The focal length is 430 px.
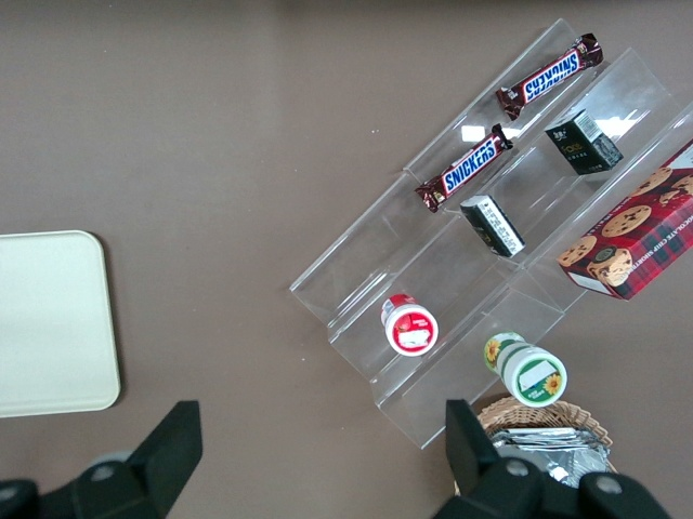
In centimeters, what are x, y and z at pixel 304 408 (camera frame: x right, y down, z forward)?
(-7.1, 22.5, 63.5)

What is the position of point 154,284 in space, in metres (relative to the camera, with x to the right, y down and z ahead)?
(-0.280, 0.040, 0.608)

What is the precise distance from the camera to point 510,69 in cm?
58.6

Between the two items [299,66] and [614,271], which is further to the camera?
[299,66]

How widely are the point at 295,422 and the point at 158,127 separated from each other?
1.510ft

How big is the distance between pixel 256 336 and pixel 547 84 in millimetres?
508

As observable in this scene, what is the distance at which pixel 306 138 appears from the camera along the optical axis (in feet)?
1.936

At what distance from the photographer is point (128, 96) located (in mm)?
577

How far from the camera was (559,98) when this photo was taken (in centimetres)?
57.4

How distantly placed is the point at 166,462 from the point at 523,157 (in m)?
0.573

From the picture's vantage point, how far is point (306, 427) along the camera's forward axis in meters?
0.639

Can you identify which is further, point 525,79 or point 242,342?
point 242,342

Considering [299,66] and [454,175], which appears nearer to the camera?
[454,175]

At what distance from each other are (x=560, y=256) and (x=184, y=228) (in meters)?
0.481

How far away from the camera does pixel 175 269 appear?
60.7cm

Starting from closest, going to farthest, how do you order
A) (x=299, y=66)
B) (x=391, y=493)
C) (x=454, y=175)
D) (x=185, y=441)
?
(x=185, y=441) < (x=454, y=175) < (x=299, y=66) < (x=391, y=493)

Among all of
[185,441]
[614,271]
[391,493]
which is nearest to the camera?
[185,441]

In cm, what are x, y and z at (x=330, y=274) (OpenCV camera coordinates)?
(-3.2, 2.5, 61.3)

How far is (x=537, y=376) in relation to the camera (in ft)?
1.292

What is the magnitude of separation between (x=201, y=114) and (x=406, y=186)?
0.967 feet

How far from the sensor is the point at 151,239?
60.0cm

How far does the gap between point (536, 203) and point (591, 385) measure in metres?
0.285

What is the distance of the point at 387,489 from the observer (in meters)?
0.656
